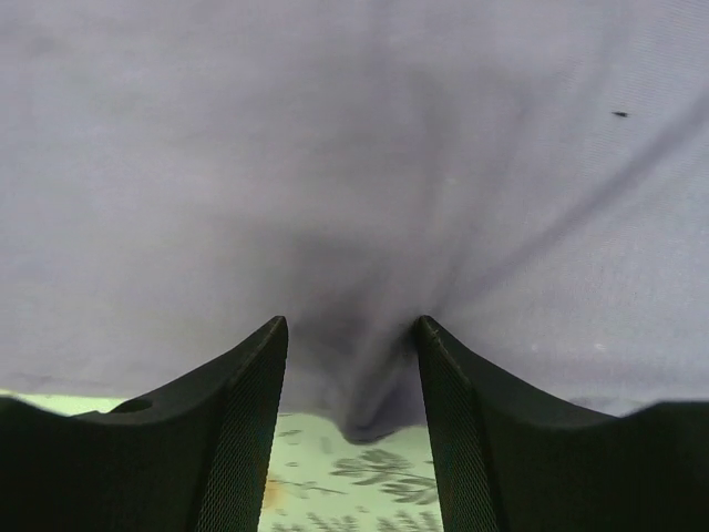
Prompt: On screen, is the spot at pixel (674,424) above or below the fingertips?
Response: Below.

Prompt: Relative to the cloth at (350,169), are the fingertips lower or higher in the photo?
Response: Lower.

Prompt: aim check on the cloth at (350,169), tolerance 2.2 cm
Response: No

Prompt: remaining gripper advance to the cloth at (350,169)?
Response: Approx. 3.2 cm.

